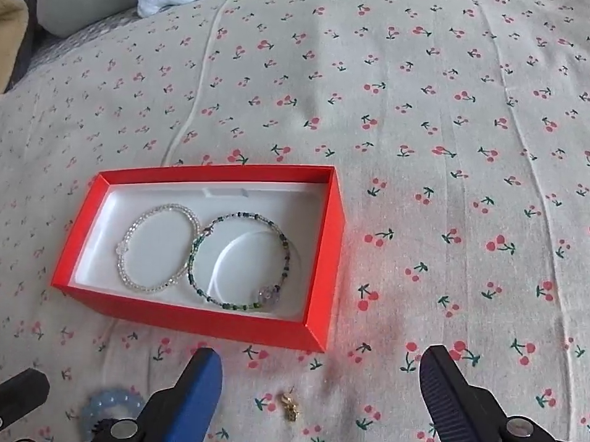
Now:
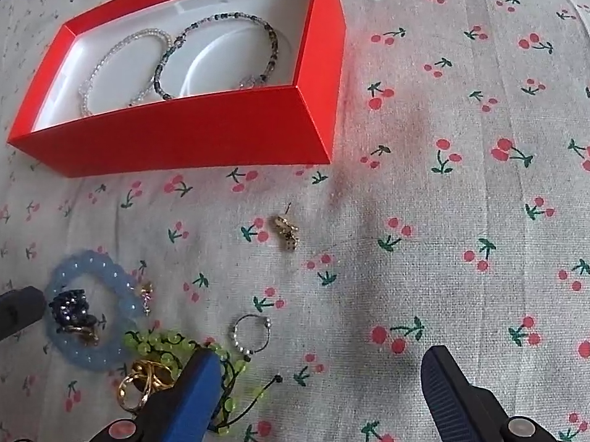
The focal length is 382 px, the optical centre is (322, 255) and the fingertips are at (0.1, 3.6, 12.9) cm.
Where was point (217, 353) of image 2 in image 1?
out of view
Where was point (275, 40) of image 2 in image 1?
[288, 251]
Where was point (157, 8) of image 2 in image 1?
[187, 187]
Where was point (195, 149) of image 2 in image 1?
[218, 329]
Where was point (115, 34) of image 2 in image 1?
[147, 197]
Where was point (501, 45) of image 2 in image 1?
[471, 249]
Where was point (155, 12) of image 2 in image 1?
[185, 190]
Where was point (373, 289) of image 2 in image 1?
out of view
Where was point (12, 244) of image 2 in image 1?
[46, 362]
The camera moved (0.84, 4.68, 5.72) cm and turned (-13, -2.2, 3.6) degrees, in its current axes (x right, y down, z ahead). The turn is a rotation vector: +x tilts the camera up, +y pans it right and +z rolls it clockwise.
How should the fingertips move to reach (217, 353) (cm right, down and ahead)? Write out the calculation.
Match in image 1: out of view, so can't triangulate
Estimated depth ≈ 14.7 cm
Right of the camera ≈ -4.3 cm
Down from the camera ≈ 4.0 cm
Offset = (right, down, depth) − fingertips = (-4.3, 4.0, 14.7) − (0.1, 3.6, 12.9) = (-4.4, 0.4, 1.8) cm
If I closed now, would that point be between the fingertips? no
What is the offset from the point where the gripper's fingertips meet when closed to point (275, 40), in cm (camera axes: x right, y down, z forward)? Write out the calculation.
Match in image 1: (288, 251)
Lens distortion: too large to triangulate
Estimated depth ≈ 14.7 cm
Right of the camera ≈ -2.0 cm
Down from the camera ≈ -9.4 cm
Offset = (right, down, depth) − fingertips = (-2.0, -9.4, 14.7) − (0.1, 3.6, 12.9) = (-2.1, -13.0, 1.8) cm
If I closed now, would that point be between the fingertips? no
